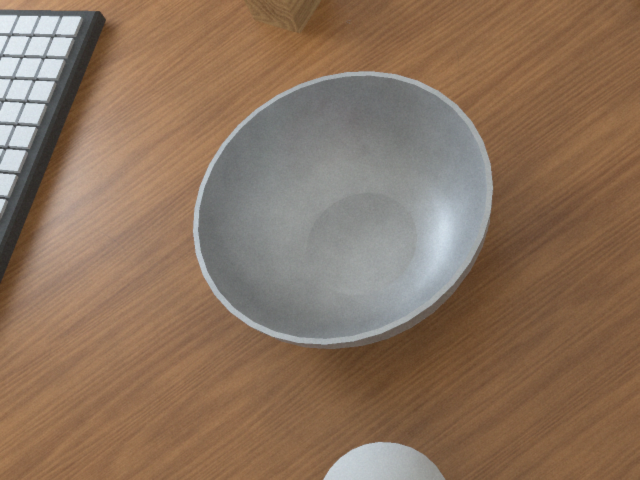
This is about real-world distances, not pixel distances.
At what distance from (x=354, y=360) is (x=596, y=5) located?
270 mm

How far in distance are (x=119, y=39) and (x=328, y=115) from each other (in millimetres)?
210

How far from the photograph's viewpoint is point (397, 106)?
0.569 metres

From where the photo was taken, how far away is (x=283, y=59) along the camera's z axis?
0.658m

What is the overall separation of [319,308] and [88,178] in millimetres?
203

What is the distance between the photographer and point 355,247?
0.573 metres

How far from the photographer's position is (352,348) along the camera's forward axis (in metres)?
0.549

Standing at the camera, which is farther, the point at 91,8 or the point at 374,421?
the point at 91,8

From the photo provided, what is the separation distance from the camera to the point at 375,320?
21.22 inches

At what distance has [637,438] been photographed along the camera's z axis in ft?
1.587

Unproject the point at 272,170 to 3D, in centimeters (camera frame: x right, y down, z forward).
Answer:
(-2.9, -4.2, 58.9)

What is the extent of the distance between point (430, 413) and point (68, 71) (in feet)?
1.187

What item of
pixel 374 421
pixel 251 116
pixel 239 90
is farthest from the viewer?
pixel 239 90

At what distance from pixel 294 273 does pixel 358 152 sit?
84mm

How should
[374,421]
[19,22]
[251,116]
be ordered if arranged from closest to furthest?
[374,421]
[251,116]
[19,22]

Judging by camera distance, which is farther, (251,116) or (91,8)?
(91,8)

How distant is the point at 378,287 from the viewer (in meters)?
0.557

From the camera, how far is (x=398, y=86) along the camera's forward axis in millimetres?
556

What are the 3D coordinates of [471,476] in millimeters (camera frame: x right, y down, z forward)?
(78, 121, 498)

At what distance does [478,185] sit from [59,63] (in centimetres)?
33.0

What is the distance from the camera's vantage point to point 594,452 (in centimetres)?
48.6

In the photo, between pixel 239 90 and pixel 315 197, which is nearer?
pixel 315 197

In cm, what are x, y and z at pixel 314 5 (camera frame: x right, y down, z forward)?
(-0.4, -16.1, 66.7)
